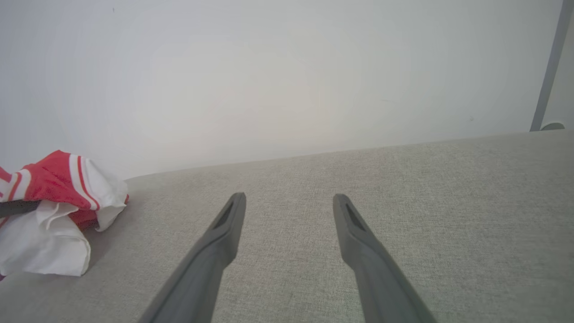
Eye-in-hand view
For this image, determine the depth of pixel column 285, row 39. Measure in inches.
Its depth is about 15.5 inches.
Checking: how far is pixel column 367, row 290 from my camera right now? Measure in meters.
Around 0.068 meters.
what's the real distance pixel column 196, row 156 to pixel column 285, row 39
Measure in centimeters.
Somewhere around 37.1 centimeters.
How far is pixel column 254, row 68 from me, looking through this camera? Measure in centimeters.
Approximately 43.4 centimeters.
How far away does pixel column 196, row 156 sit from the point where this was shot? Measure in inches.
Pixel column 196, row 156 sits about 23.2 inches away.
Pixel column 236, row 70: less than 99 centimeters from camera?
Yep
